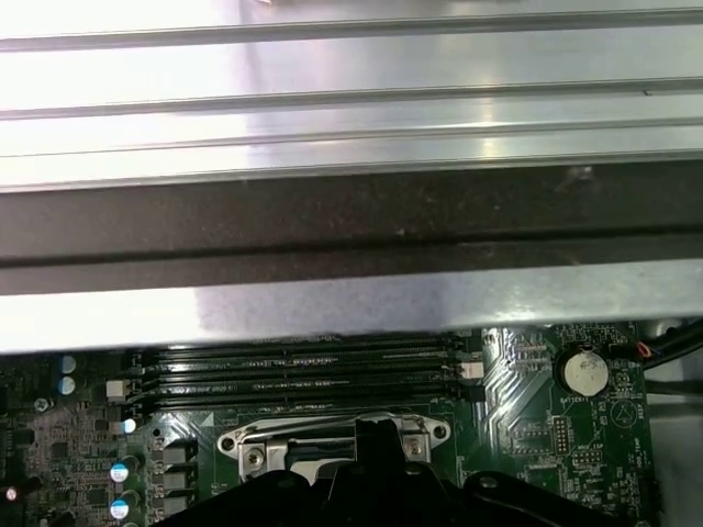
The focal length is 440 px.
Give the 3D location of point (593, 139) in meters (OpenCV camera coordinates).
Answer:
(0.130, -0.069, 0.231)

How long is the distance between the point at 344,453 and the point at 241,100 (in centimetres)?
18.2

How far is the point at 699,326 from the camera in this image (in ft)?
0.679

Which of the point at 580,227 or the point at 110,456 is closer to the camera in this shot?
the point at 580,227

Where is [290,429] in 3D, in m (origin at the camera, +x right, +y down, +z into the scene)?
(-0.027, 0.071, 0.190)

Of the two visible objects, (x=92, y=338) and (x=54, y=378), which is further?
(x=54, y=378)

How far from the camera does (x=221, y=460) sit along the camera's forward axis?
0.628 feet

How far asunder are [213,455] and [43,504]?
3.03 inches

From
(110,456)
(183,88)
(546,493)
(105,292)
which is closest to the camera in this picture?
(105,292)

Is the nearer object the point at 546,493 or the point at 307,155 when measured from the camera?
the point at 546,493

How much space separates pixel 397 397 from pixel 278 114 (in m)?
0.155

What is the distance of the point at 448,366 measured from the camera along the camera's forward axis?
0.627ft

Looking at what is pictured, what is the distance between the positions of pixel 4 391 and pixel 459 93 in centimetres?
26.3

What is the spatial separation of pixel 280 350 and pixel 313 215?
15.3 cm

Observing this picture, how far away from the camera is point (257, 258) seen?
1.97 inches

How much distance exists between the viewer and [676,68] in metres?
0.233

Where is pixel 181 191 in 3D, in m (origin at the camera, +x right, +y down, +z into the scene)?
(-0.019, -0.009, 0.049)

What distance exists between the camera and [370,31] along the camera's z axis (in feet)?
0.759

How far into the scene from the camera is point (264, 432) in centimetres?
19.0

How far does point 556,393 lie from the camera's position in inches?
7.71

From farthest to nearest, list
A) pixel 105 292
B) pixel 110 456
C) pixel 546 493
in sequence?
pixel 110 456, pixel 546 493, pixel 105 292

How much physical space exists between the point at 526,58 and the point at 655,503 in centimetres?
22.5

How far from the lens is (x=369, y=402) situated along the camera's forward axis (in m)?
0.193
